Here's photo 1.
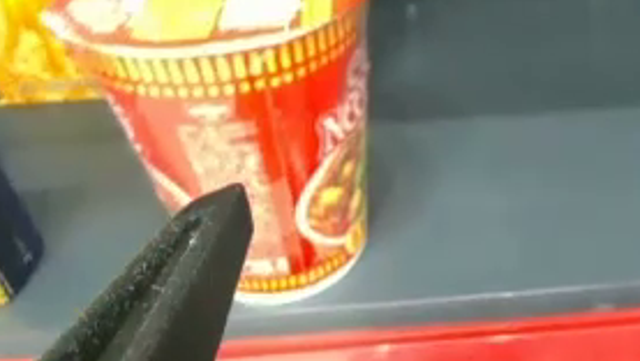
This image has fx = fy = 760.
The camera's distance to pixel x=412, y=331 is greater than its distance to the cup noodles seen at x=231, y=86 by 0.038 m.
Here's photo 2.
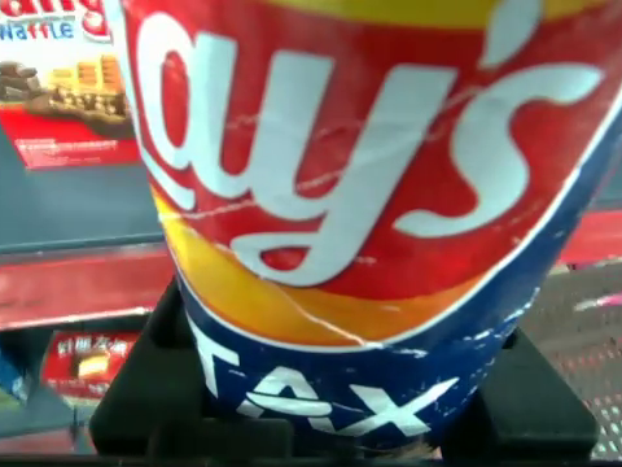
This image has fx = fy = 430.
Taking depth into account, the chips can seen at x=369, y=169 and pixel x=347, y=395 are 0.040 m apart.
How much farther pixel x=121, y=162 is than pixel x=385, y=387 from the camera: 0.190 m.
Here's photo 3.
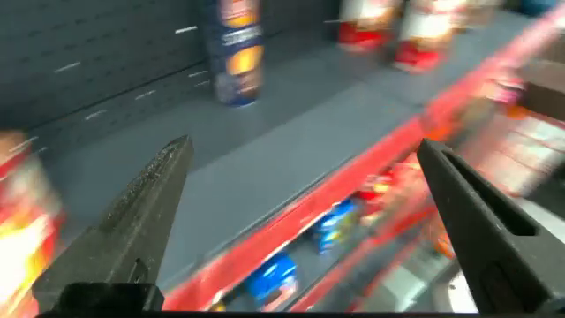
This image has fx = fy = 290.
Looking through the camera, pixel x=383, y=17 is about 0.586 m away.
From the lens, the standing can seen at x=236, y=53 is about 0.420 m away.
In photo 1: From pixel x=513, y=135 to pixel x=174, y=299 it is 0.256 m.
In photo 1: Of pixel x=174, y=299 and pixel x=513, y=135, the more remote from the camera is pixel x=513, y=135.
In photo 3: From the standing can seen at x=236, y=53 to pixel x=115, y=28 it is 0.156 m.
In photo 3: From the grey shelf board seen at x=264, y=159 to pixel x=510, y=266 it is 0.335 m.
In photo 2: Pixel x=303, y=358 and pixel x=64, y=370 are 0.490 m apart.
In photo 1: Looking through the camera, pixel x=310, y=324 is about 0.266 m away.
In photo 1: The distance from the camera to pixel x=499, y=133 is 0.336 m.
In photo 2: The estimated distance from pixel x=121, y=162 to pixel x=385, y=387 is 0.238 m.
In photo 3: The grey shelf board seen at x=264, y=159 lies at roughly 0.397 m from the camera.
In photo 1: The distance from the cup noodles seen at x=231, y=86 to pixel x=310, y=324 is 0.090 m.
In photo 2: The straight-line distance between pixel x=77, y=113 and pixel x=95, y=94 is 0.017 m.
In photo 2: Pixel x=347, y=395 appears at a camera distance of 0.067 m.
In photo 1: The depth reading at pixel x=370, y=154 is 0.339 m.
